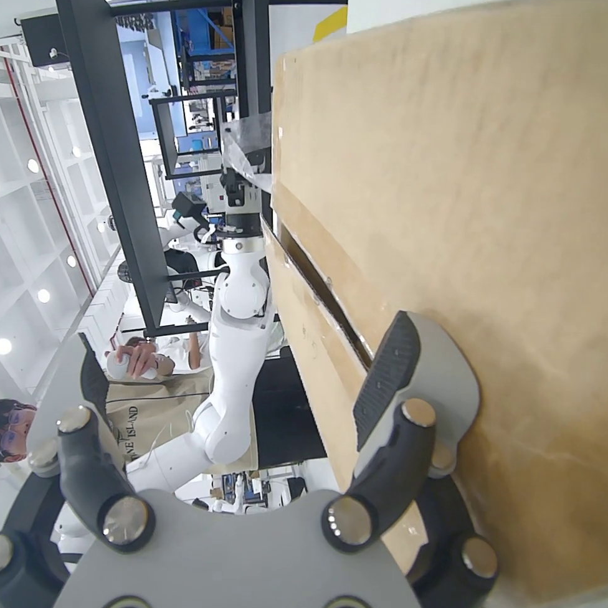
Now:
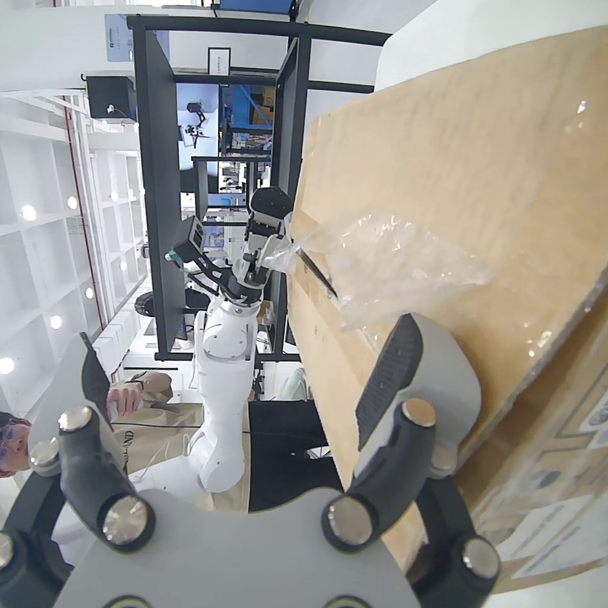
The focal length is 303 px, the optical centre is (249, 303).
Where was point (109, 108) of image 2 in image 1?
[52, 52]
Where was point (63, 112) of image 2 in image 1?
[3, 64]
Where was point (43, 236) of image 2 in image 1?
[10, 207]
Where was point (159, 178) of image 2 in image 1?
[109, 133]
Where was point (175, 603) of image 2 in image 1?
on the gripper
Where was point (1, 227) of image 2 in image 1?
out of view
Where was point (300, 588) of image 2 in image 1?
on the gripper
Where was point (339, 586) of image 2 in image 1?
on the gripper
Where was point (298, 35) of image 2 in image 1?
out of view
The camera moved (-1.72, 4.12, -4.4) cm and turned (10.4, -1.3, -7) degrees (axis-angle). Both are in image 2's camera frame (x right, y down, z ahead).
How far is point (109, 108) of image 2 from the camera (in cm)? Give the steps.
In image 1: (52, 52)
Lens distortion: too large to triangulate
Depth by eye ≈ 334.2 cm
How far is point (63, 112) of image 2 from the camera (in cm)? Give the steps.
In image 1: (3, 64)
Lens distortion: too large to triangulate
Depth by eye ≈ 431.6 cm
